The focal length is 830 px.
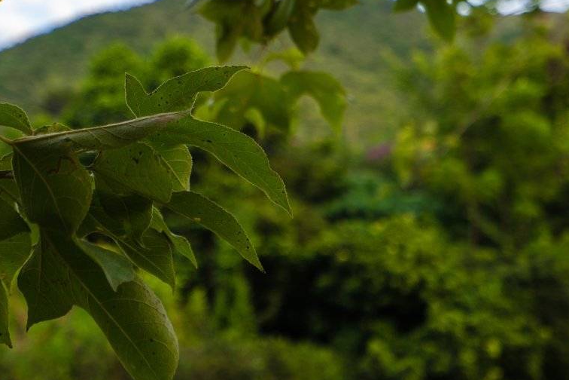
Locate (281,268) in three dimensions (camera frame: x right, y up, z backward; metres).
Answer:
(-0.04, -1.04, -11.22)

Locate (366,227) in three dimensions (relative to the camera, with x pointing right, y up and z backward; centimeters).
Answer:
(111, -50, -1139)

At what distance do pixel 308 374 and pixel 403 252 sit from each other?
6.39 ft

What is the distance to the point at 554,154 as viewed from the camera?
12795mm

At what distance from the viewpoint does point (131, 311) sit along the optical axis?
387 mm

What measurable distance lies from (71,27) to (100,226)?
12985 mm

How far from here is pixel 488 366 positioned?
31.0 ft

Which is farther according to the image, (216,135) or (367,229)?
(367,229)

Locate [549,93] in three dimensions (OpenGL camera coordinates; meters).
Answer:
(2.12, 0.78, -6.79)

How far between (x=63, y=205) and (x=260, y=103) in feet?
2.10

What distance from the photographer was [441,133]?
19.5 ft

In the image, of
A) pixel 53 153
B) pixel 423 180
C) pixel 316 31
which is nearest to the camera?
pixel 53 153

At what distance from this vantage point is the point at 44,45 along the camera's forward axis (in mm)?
11579

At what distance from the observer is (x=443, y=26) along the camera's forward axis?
0.99m

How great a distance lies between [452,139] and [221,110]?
2.11m

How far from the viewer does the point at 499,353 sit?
9.48 metres

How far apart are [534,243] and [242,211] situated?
4.28 metres

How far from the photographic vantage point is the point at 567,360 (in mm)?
10301

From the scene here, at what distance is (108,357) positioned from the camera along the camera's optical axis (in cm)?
755

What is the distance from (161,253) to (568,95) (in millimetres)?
6580

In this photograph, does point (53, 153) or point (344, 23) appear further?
point (344, 23)

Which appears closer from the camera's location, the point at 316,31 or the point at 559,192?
the point at 316,31

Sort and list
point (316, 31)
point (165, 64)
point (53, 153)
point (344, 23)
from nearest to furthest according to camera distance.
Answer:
point (53, 153) < point (316, 31) < point (165, 64) < point (344, 23)
